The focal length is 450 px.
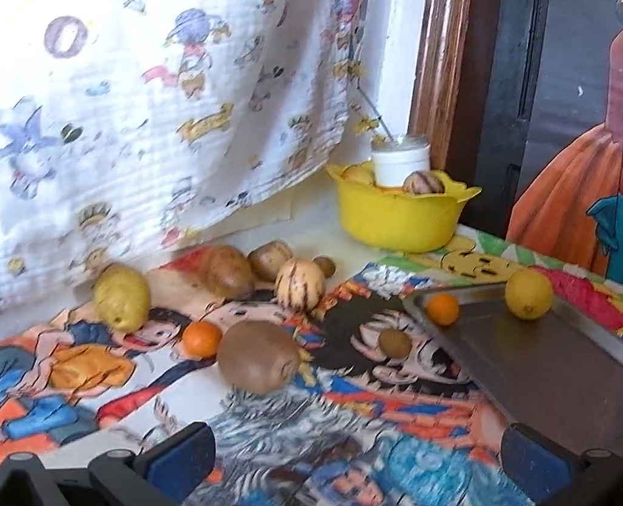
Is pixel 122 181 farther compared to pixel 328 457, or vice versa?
pixel 122 181

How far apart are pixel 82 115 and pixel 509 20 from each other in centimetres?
85.4

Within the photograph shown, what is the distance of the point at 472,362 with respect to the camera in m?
0.37

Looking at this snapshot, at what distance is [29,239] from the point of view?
29.8 cm

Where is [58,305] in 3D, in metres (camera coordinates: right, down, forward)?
(-0.240, 0.041, 0.374)

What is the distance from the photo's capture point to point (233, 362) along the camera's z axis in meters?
0.30

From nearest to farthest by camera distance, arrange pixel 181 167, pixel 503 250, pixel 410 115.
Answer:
pixel 181 167
pixel 503 250
pixel 410 115

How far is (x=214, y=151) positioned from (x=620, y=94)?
0.79 meters

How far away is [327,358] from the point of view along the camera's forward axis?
370mm

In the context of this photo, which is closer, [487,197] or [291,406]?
[291,406]

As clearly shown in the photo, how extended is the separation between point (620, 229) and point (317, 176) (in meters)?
0.64

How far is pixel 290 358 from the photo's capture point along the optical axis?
30.5 cm

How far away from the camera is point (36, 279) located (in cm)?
31.8

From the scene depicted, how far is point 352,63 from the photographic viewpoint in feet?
2.22

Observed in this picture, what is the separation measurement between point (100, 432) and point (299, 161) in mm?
428

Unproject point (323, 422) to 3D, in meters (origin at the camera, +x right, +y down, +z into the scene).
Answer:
(0.007, 0.115, 0.291)

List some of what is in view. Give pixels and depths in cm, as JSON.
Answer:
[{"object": "cartoon mat", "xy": [294, 443], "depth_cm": 26.9}]

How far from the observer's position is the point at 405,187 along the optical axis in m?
0.56
